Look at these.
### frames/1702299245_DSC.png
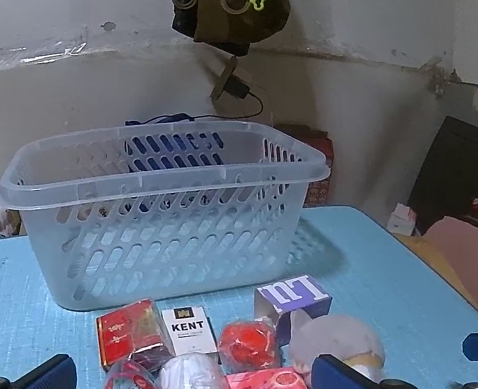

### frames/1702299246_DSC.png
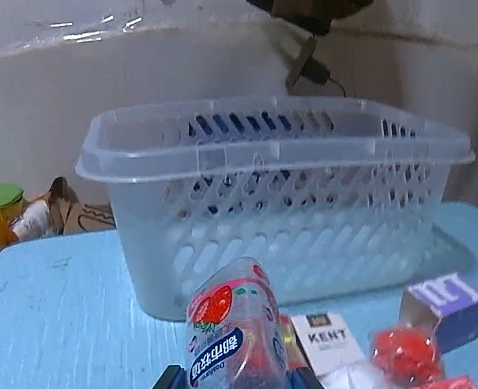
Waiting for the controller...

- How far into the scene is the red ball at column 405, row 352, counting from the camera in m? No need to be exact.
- 0.22 m
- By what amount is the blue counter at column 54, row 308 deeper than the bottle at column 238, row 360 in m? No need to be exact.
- 0.19 m
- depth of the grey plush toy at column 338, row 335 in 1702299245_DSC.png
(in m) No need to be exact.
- 0.23 m
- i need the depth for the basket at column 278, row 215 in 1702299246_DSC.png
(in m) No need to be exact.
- 0.28 m
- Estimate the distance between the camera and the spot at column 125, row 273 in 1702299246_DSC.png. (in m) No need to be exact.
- 0.36 m
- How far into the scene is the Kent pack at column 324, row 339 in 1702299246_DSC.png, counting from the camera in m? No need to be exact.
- 0.25 m
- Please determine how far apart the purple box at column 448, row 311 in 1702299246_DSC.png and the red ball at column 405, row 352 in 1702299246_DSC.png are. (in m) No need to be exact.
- 0.05 m
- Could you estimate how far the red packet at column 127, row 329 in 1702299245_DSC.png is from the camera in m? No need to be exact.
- 0.26 m
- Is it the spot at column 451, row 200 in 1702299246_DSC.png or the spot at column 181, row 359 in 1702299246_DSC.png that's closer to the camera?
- the spot at column 181, row 359 in 1702299246_DSC.png
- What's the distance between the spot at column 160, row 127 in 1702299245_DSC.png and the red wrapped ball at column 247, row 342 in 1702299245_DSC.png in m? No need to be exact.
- 0.28 m
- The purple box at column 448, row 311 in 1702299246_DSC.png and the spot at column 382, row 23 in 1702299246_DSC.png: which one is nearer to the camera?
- the purple box at column 448, row 311 in 1702299246_DSC.png
